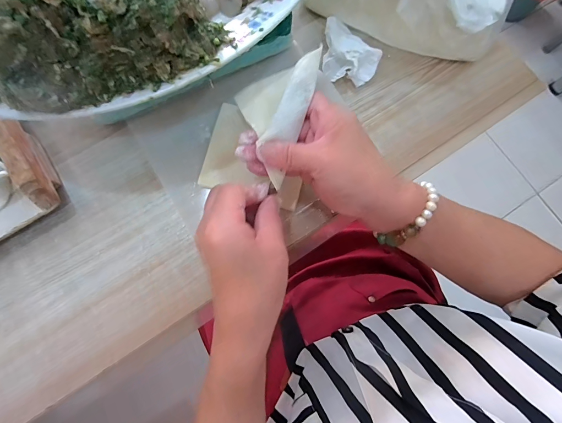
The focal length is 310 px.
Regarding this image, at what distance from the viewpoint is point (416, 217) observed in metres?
0.246

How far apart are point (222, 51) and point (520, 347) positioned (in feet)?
1.000

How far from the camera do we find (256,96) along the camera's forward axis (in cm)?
26.8

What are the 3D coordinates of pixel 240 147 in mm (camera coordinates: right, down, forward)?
(-33, -53, 252)

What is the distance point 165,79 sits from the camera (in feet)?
0.720

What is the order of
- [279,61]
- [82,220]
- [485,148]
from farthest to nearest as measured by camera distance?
[485,148]
[279,61]
[82,220]

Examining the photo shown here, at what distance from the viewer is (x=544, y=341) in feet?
0.687

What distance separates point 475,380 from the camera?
21.5 cm

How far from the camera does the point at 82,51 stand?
0.198 meters

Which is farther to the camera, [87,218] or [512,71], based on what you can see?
[512,71]

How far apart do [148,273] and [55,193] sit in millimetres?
111

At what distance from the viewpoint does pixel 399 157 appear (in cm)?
31.7

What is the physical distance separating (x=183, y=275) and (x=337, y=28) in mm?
301

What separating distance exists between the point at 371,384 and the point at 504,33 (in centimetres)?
157.9

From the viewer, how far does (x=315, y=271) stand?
51.1cm

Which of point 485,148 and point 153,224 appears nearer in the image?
point 153,224

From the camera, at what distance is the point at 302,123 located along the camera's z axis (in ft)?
0.858

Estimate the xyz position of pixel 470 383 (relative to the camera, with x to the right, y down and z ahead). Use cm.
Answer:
(13.3, 12.0, 21.6)

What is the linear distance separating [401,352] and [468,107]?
0.267 m

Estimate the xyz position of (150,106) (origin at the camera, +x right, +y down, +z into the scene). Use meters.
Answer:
(-0.135, -0.110, 0.320)

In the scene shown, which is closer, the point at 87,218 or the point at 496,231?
the point at 496,231

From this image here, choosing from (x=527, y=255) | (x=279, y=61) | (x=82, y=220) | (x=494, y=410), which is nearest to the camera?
(x=494, y=410)

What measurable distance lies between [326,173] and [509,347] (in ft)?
0.606
